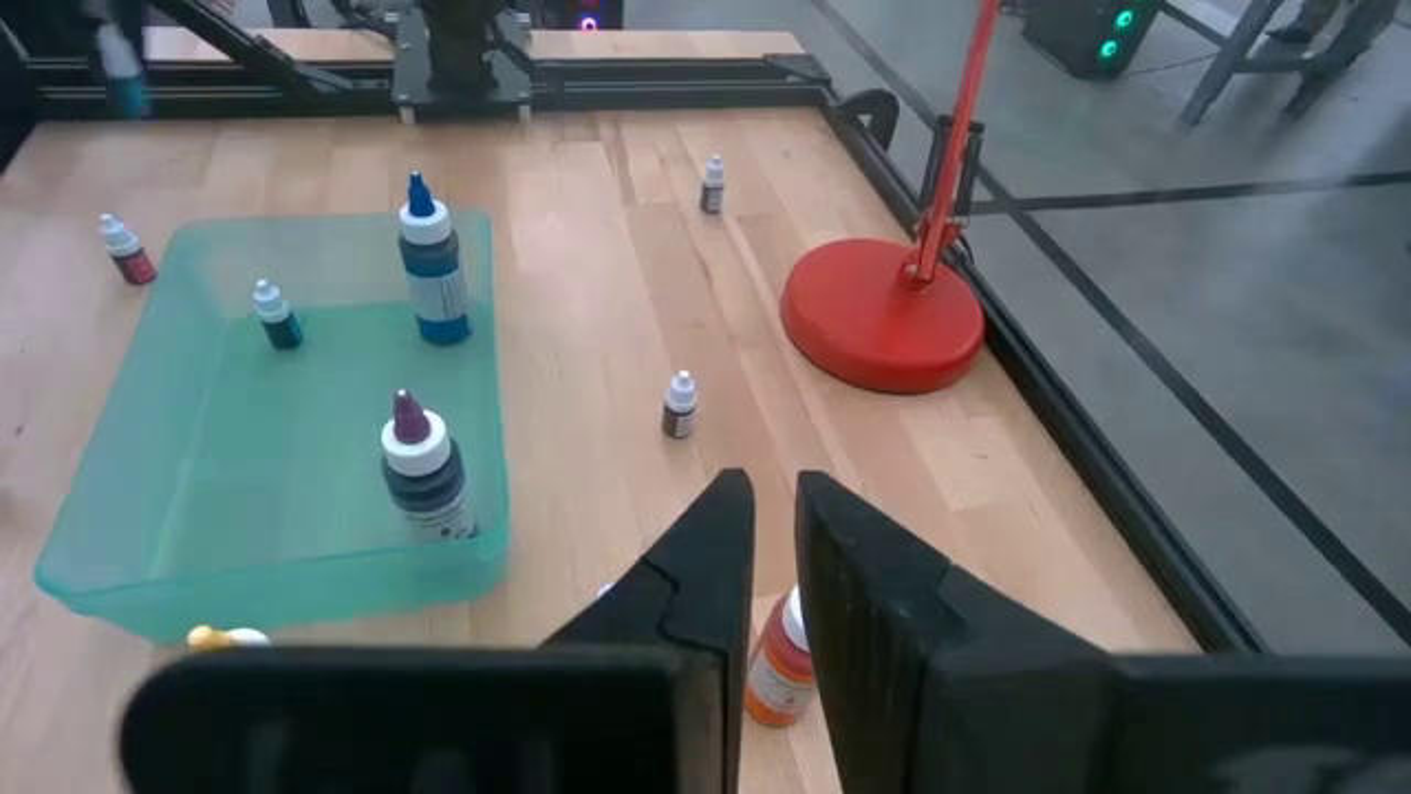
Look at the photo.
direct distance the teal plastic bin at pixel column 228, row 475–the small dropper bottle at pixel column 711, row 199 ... 406 mm
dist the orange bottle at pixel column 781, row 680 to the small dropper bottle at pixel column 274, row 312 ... 371 mm
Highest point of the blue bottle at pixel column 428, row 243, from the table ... 101 mm
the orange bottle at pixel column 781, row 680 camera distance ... 308 mm
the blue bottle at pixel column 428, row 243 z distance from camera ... 422 mm
